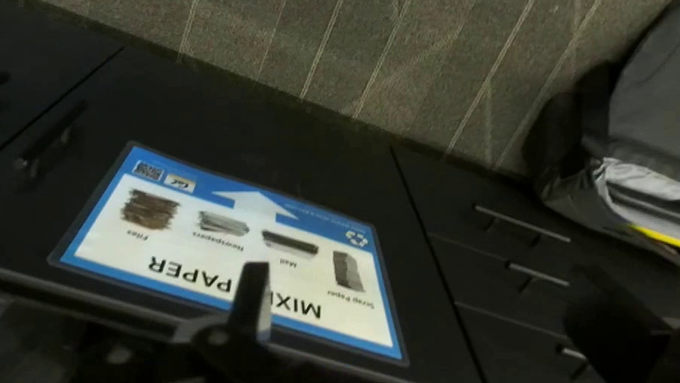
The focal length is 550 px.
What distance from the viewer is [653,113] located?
3.184 ft

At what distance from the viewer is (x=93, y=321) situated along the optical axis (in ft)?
1.279

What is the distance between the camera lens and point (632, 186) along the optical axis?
0.900 meters

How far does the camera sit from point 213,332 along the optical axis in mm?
113

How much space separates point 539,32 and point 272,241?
0.705 metres

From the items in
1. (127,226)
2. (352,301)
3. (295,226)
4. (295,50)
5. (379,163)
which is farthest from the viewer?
(295,50)

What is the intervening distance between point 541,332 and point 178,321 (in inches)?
15.34

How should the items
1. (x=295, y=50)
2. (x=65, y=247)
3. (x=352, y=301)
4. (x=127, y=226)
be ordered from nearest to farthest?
(x=65, y=247), (x=127, y=226), (x=352, y=301), (x=295, y=50)

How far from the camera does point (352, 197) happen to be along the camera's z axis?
2.278 ft

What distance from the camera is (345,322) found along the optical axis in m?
0.468

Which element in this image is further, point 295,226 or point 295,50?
point 295,50

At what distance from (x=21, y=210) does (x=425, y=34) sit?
74.2 centimetres

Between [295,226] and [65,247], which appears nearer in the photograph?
[65,247]

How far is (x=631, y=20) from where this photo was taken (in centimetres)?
100.0

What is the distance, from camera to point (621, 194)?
2.968 ft

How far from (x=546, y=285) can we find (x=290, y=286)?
0.376 m

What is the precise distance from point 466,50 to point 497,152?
0.217 meters

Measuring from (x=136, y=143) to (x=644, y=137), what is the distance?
81.6 centimetres

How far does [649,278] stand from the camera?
888mm

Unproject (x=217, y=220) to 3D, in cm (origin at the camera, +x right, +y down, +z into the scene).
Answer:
(-11.6, 2.7, 52.0)

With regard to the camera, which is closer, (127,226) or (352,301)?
(127,226)

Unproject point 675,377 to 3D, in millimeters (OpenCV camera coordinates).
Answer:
(58, 32, 97)

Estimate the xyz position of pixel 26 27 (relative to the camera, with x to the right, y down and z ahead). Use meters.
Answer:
(-0.426, -0.223, 0.740)
